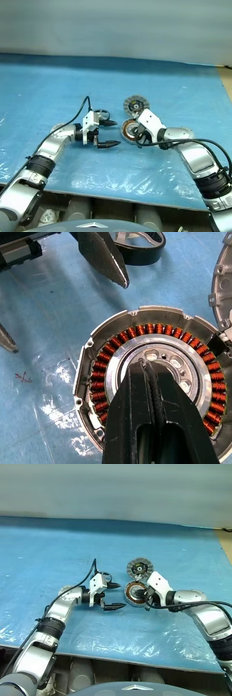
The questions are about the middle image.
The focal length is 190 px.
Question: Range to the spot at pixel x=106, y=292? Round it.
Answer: 18 centimeters or so.

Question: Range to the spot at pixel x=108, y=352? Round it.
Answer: 11 centimeters or so.

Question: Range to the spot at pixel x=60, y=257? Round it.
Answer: 19 centimeters or so.

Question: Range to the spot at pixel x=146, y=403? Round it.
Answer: 6 centimeters or so.

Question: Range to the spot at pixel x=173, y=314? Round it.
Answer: 11 centimeters or so.

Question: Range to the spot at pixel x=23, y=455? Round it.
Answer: 12 centimeters or so.

